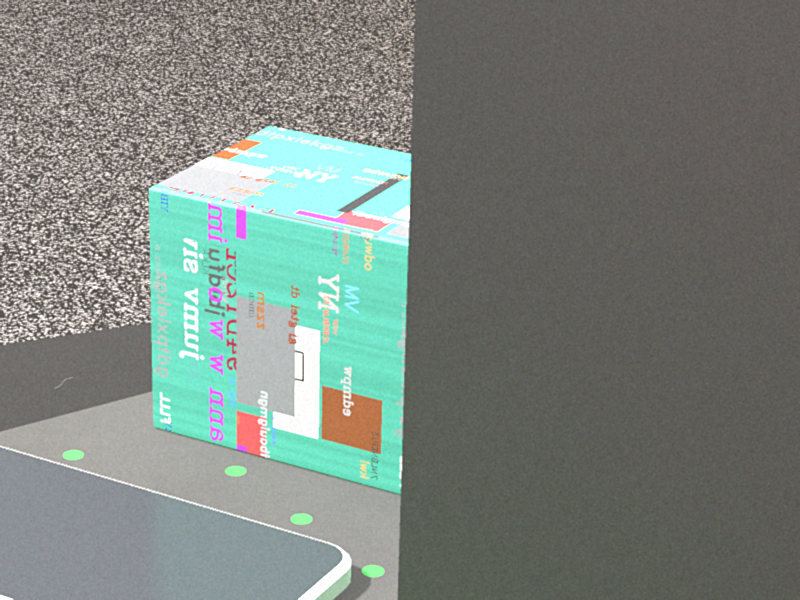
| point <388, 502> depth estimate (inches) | 24 |
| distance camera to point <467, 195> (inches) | 15 |
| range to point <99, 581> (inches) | 22 |
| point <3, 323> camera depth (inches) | 100 |
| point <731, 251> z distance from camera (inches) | 12 |
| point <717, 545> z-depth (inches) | 13 |
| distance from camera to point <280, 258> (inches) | 24 |
